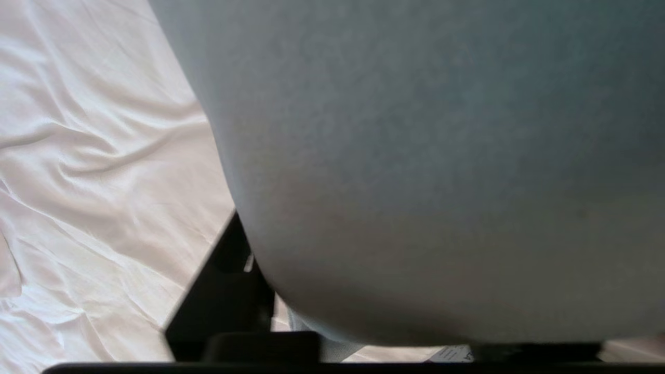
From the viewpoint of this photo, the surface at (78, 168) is 31.2 cm away.
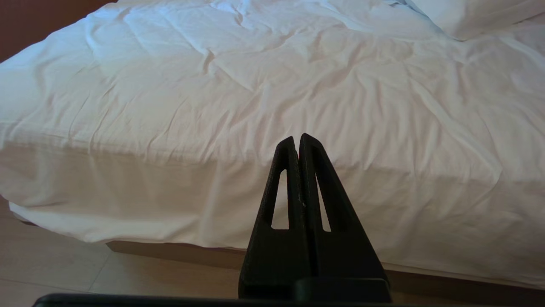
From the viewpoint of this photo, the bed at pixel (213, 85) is 52.3 cm away.
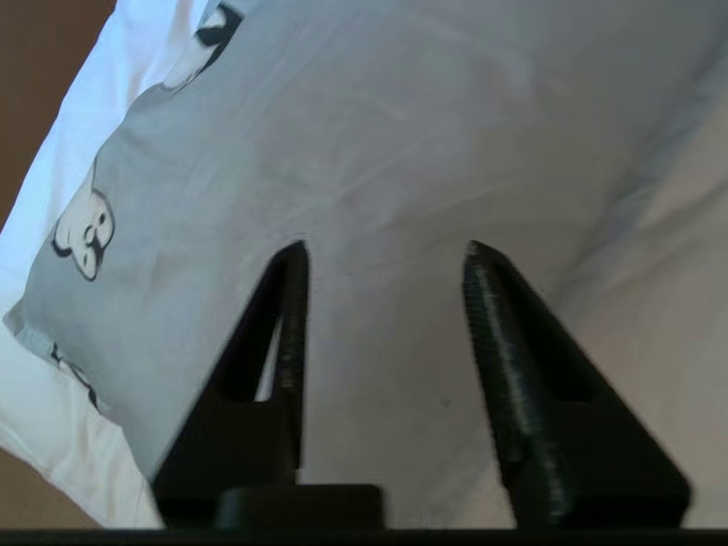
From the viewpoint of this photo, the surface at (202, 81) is 22.3 cm away.
